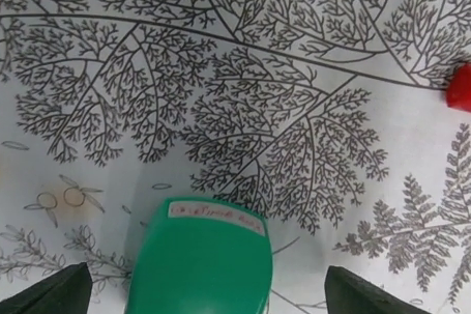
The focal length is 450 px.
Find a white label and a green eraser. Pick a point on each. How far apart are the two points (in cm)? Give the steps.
White label: at (181, 209), depth ≈ 13.0 cm
Green eraser: at (199, 292), depth ≈ 13.4 cm
Difference across the image ≈ 2.5 cm
Depth difference = 13.4 - 13.0 = 0.4 cm
Total distance = √(difference across the image² + depth difference²) = √(2.5² + 0.4²) = 2.5 cm
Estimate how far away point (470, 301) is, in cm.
16.4
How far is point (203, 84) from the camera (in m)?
0.126
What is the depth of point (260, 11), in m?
0.117
